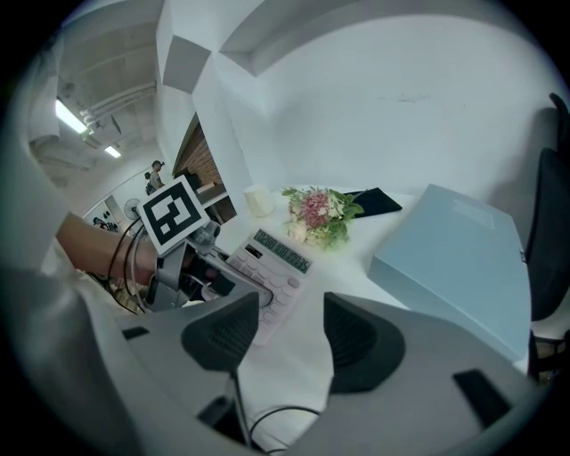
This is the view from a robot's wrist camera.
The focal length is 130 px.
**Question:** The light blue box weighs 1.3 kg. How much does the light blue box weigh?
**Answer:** The light blue box weighs 1.3 kg.

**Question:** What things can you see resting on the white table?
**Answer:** I can see a calculator, a bunch of flowers, a light blue box, a flat black item and a small pale object.

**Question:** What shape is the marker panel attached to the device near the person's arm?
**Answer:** The marker panel is square.

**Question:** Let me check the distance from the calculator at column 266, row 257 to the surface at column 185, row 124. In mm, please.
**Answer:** 1541 millimetres.

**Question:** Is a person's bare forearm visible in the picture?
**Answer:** Yes, on the left side.

